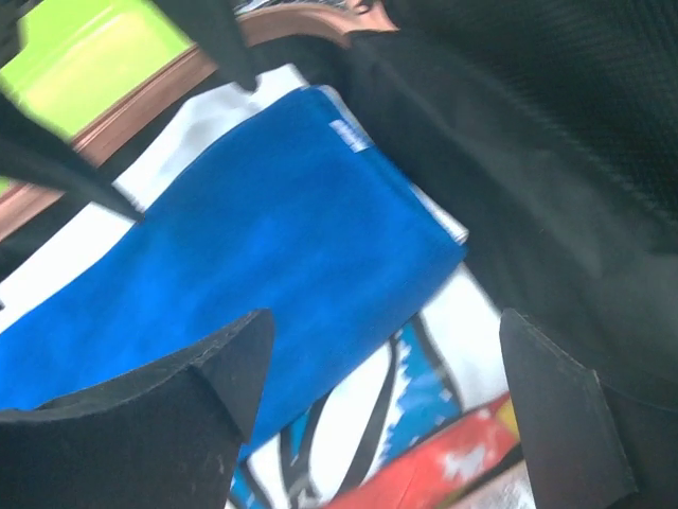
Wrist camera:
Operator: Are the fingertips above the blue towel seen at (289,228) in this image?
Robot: no
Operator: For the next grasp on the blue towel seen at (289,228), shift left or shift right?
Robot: left
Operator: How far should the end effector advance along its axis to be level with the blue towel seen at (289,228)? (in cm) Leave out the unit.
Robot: 8.2
